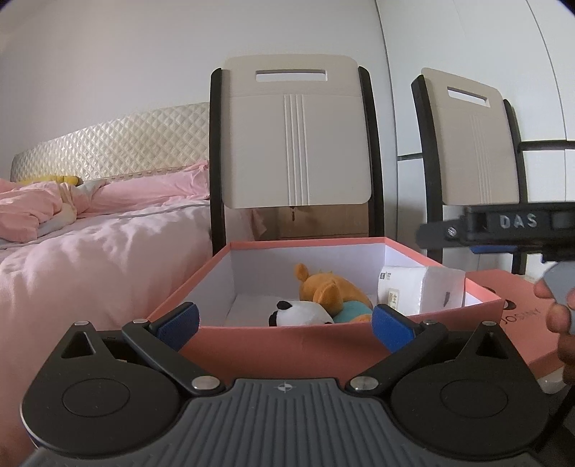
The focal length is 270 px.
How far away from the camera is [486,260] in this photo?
2.382 feet

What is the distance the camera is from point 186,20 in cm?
116.3

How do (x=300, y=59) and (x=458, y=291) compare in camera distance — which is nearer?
(x=458, y=291)

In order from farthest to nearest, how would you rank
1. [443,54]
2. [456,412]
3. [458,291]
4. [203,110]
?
1. [203,110]
2. [443,54]
3. [458,291]
4. [456,412]

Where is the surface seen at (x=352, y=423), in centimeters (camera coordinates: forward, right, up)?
(4.5, 1.4, -3.8)

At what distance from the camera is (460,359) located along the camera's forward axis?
0.063m

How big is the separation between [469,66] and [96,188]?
151.7cm

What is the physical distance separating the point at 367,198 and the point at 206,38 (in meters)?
1.441

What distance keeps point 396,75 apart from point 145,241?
1.521 meters

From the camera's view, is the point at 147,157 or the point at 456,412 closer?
the point at 456,412

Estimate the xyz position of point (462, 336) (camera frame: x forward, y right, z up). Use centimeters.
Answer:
(8.0, 6.6, -3.6)

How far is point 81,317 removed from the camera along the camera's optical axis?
0.156 metres

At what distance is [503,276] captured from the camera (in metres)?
0.440

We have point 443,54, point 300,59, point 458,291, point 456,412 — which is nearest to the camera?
point 456,412

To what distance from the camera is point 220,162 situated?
0.504m

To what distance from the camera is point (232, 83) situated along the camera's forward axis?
0.489 metres

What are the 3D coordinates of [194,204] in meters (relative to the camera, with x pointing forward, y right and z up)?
(0.625, -0.220, 0.089)

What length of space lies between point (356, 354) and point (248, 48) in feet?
5.249

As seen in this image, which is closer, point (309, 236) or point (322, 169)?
point (322, 169)

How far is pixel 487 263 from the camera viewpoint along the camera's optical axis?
720mm

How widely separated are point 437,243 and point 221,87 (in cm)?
52.0

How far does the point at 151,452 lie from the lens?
34 millimetres

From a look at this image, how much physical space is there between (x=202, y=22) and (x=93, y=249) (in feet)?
5.441
